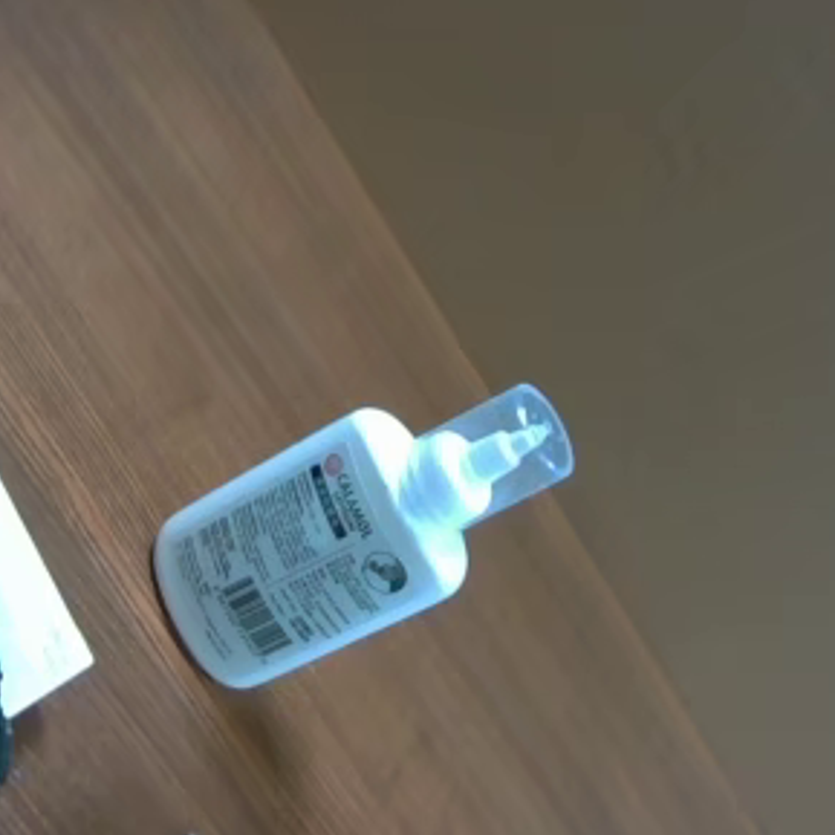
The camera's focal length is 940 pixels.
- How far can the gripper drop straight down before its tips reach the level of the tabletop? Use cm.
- approx. 17.6 cm
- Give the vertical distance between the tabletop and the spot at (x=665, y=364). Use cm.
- approx. 11.4 cm
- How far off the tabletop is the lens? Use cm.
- approx. 22.6 cm
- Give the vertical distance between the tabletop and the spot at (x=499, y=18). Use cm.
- approx. 13.5 cm
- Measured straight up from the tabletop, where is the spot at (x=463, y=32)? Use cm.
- approx. 11.1 cm
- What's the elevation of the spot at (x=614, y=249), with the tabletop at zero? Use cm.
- approx. 12.4 cm
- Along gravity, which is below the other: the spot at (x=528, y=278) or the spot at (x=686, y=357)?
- the spot at (x=528, y=278)
